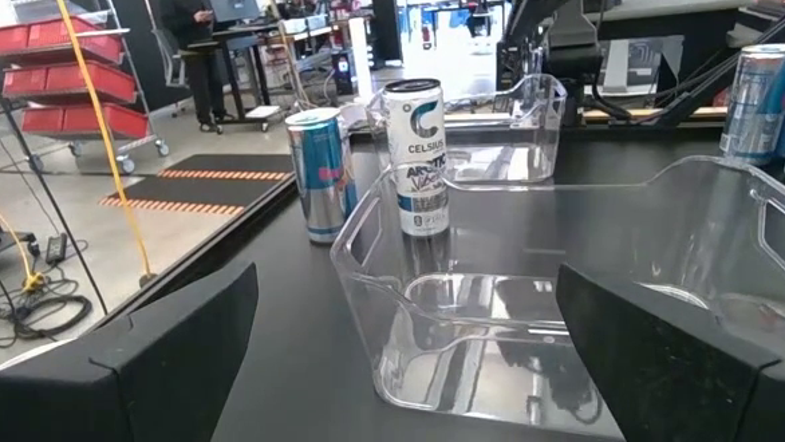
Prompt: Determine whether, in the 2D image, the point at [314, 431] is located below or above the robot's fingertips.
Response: Below

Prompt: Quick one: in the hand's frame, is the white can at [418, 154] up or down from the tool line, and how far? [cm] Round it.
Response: 3 cm down

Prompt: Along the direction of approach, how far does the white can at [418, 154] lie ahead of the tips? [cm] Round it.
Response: 26 cm

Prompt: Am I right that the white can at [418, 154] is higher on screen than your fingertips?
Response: Yes

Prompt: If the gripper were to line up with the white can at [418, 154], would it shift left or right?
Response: Right

